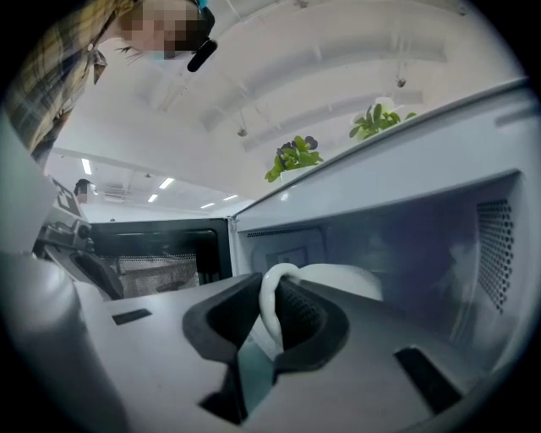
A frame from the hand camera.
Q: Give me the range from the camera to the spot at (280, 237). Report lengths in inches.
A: approximately 11.4in
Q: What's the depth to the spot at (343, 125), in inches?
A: approximately 114.3in
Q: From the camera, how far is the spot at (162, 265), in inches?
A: approximately 7.1in
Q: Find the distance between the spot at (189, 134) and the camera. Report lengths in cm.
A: approximately 227.5cm
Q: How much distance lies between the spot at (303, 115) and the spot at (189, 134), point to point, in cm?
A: approximately 276.3cm
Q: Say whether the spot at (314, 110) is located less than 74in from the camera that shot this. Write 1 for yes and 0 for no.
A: 0
